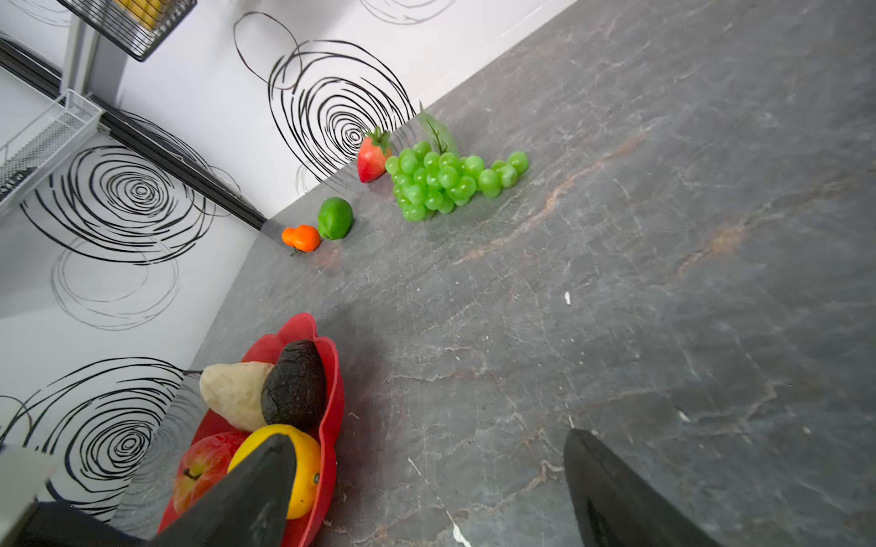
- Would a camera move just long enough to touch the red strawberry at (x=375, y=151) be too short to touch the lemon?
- No.
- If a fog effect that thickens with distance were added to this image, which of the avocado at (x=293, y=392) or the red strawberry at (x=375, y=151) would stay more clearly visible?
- The avocado.
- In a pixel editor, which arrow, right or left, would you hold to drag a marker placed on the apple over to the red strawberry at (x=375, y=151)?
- Right.
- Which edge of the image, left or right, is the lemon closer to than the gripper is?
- Left.
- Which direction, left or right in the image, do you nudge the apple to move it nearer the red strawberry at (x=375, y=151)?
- Right.
